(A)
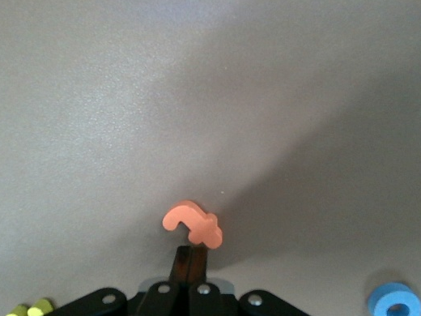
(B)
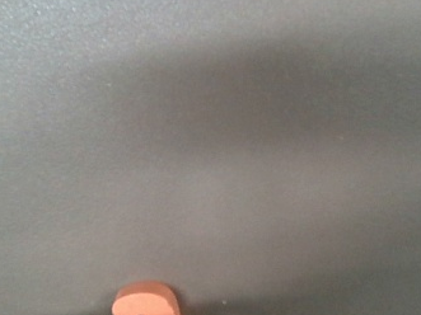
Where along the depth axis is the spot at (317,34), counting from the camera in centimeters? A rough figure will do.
Around 13 cm
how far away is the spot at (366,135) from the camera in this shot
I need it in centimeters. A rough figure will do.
Around 14 cm
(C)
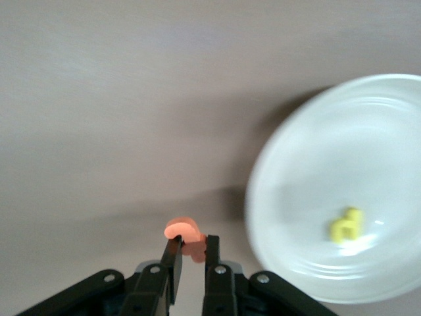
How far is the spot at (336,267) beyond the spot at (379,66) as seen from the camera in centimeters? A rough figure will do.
Around 4 cm
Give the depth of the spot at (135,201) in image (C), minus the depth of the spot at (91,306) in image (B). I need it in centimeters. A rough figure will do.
7 cm
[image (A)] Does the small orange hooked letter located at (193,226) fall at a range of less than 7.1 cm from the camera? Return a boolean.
False
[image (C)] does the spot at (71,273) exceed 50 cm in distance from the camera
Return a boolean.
False
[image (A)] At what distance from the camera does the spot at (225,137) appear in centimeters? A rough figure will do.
Around 15 cm
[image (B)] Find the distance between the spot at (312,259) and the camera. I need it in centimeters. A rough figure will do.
Around 15 cm
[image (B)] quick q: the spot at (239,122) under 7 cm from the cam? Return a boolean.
False
